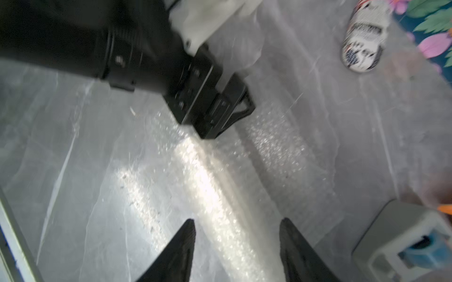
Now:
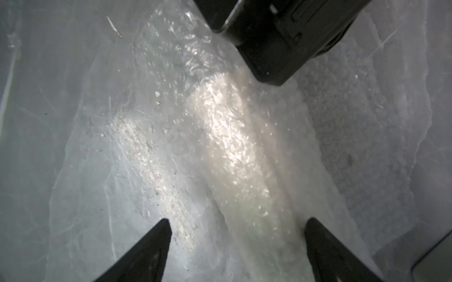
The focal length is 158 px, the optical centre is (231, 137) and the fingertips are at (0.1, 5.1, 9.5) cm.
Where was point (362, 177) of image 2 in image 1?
[297, 186]
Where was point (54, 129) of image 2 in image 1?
[93, 177]
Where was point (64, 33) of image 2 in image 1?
[105, 119]
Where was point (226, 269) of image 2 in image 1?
[209, 267]
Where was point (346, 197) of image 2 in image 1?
[289, 202]
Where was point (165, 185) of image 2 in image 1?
[164, 206]
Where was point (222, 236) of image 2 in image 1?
[204, 241]
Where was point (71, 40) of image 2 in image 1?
[108, 122]
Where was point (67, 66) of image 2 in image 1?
[105, 137]
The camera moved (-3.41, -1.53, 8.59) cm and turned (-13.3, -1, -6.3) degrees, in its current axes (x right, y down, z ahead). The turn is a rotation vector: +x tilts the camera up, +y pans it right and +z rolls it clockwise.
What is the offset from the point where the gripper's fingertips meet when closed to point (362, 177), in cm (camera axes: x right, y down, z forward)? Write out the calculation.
Same point in image 1: (297, 186)
Lens distortion: small
Without the rotation = (297, 186) rotated by (13.3, 1, 6.3) degrees = (293, 155)
Shift in x = 293 - 362 = -69 px
Pixels from centre = 293 - 231 = 62 px
Depth = (focal length × move right - pixels from centre × move ahead) / shift = (158 × (-3.41) - 62 × 8.59) / (-69) = (-538.78 - 532.58) / (-69) = -1071.36 / (-69) = 15.5 cm
Right of the camera ≈ 12.8 cm
Down from the camera ≈ 3.6 cm
Offset = (right, down, depth) - fingertips = (12.8, 3.6, 15.5) - (0.1, 5.1, 9.5) = (12.7, -1.5, 6.0) cm
Would closing now pinch that exact spot? no
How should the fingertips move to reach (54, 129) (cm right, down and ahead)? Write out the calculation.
Same point in image 1: (93, 177)
Lens distortion: small
Without the rotation = (93, 177) rotated by (13.3, 1, 6.3) degrees = (99, 125)
Shift in x = 99 - 54 = 45 px
Pixels from centre = 99 - 231 = -132 px
Depth = (focal length × move right - pixels from centre × move ahead) / shift = (158 × (-3.41) - (-132) × 8.59) / 45 = (-538.78 - (-1133.88)) / 45 = 595.1 / 45 = 13.2 cm
Right of the camera = (x - centre x) × depth / focal length = (54 - 231) × 13.2 / 158 = -14.8 cm
Down from the camera = (y - centre y) × depth / focal length = (129 - 137) × 13.2 / 158 = -0.7 cm
Offset = (right, down, depth) - fingertips = (-14.8, -0.7, 13.2) - (0.1, 5.1, 9.5) = (-14.9, -5.8, 3.7) cm
Would closing now pinch that exact spot? no
